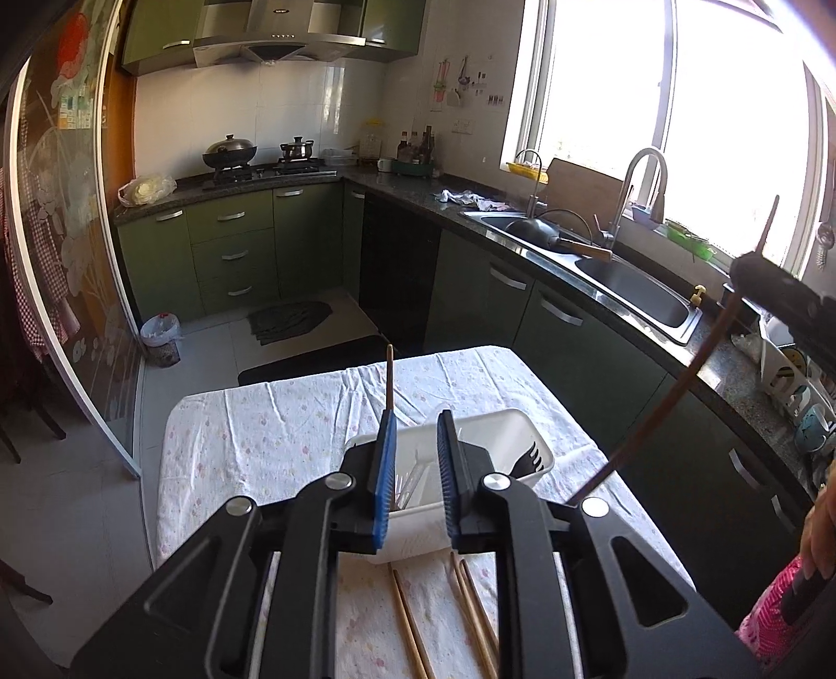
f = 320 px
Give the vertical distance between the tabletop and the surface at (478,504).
Approximately 26.4 cm.

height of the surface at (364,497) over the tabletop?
Approximately 25.9 cm.

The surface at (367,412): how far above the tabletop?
Approximately 0.0 cm.

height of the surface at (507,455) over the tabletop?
Approximately 12.5 cm.

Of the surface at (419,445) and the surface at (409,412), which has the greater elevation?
The surface at (419,445).

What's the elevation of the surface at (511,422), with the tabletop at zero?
Approximately 15.1 cm.

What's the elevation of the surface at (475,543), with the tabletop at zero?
Approximately 26.3 cm.

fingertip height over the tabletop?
Approximately 23.4 cm.

